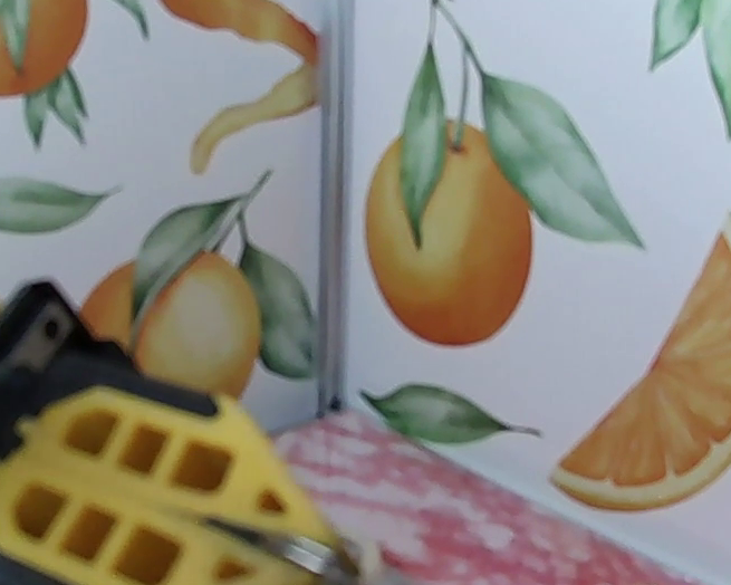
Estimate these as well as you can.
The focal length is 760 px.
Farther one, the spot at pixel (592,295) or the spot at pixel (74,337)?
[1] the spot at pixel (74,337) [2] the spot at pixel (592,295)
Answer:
[2] the spot at pixel (592,295)
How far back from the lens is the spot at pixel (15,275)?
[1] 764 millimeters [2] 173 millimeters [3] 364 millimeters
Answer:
[1] 764 millimeters
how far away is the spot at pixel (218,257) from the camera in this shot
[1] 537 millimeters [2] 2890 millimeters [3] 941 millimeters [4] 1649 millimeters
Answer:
[3] 941 millimeters
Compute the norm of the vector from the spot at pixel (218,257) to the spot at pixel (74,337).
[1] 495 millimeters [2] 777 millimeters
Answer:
[2] 777 millimeters
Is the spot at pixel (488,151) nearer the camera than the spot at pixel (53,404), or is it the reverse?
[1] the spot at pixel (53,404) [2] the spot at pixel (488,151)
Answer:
[1] the spot at pixel (53,404)
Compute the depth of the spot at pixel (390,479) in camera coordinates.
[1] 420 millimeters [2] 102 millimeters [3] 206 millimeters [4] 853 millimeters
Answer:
[4] 853 millimeters
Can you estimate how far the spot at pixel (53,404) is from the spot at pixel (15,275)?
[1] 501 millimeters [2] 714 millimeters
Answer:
[2] 714 millimeters
